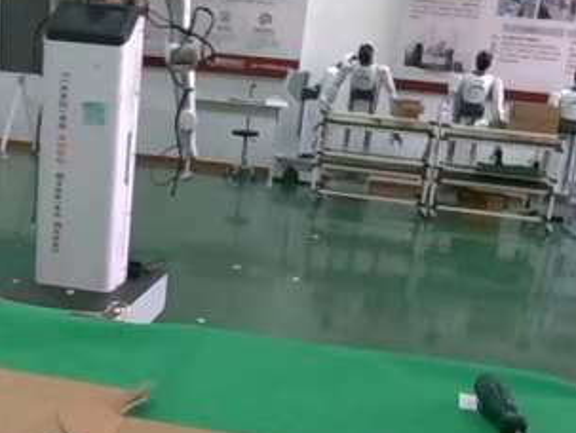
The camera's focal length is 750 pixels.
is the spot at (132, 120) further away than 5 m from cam no
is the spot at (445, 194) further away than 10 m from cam no
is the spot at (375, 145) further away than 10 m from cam no
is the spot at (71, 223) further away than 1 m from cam yes
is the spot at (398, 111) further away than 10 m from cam no
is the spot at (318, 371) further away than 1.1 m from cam no
